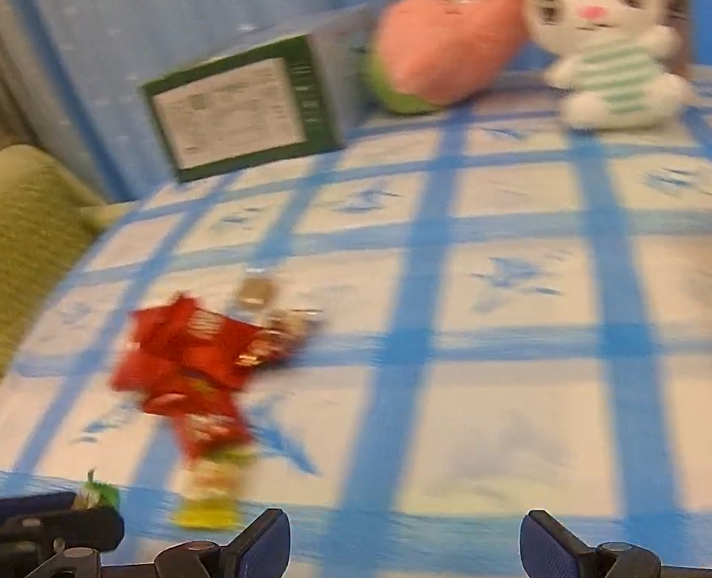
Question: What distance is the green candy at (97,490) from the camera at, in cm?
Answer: 20.0 cm

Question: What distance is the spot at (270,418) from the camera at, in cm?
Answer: 27.5 cm

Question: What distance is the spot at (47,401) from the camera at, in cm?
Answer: 35.0 cm

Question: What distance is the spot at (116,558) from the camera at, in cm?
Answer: 22.5 cm

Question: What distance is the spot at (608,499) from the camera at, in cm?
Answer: 18.7 cm

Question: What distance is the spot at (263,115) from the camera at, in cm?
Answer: 54.4 cm

